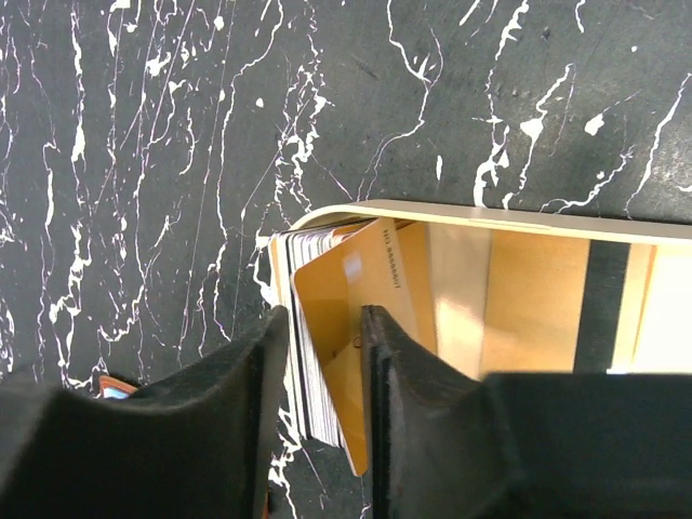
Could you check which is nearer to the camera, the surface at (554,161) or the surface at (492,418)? surface at (492,418)
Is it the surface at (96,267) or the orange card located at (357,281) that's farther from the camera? surface at (96,267)
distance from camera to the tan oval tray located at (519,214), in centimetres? 16.2
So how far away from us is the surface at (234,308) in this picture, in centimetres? 26.3
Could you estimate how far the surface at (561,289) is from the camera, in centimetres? 16.6
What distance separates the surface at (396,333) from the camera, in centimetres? 11.1
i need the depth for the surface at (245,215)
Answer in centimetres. 24.2
